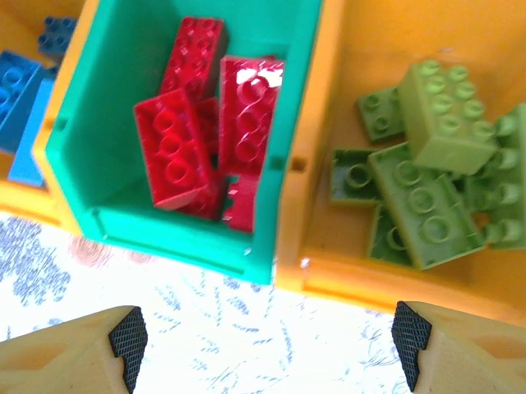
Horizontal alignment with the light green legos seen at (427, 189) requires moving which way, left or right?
right
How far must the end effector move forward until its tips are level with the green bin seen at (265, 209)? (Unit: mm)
55 mm
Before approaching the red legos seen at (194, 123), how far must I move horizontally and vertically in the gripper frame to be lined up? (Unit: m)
0.040 m left, 0.033 m up
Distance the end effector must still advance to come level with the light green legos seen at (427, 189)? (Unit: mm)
77 mm
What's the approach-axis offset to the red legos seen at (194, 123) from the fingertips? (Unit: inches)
4.4 in
